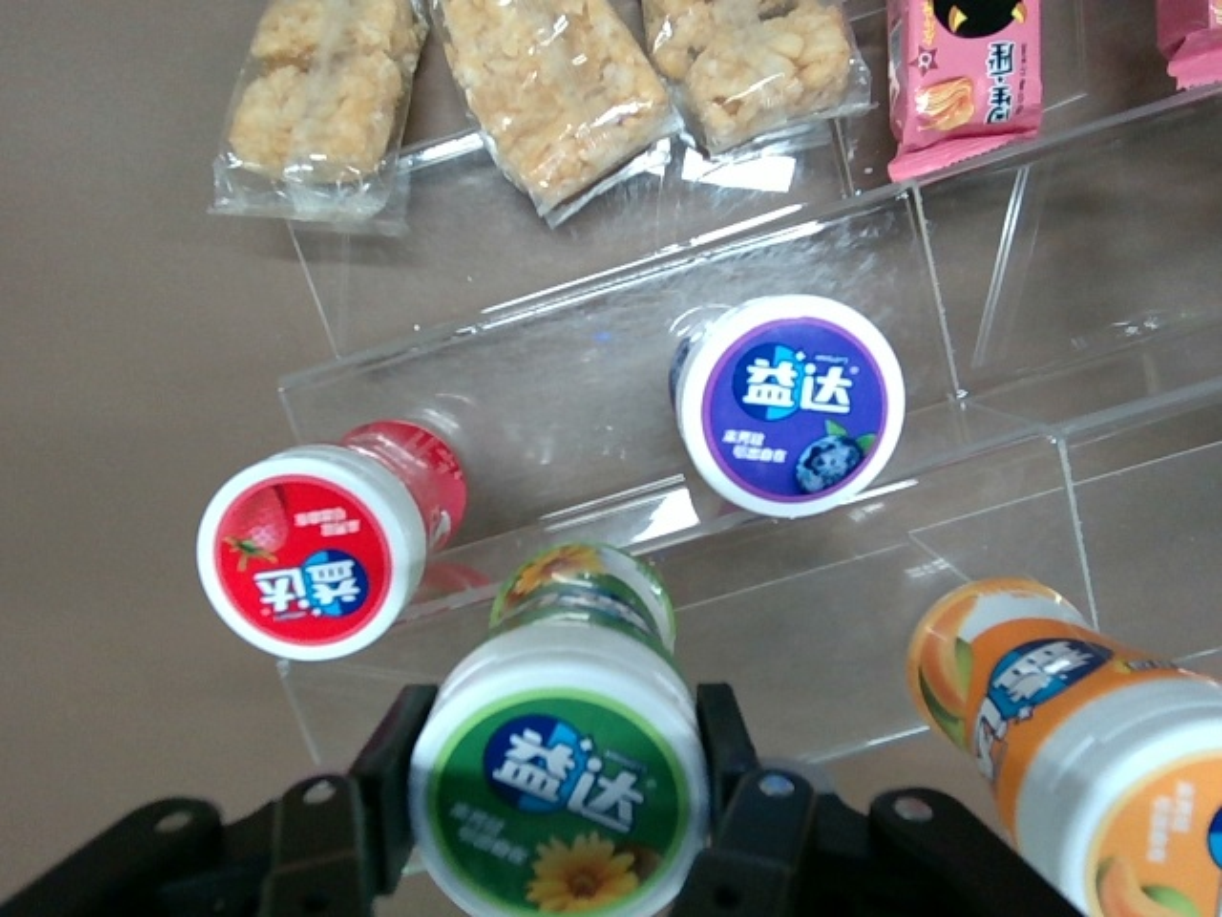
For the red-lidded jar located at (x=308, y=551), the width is 5.2 centimeters.
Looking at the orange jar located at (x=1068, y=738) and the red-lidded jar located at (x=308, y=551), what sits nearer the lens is the orange jar.
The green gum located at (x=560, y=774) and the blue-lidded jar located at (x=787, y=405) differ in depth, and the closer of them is the green gum.
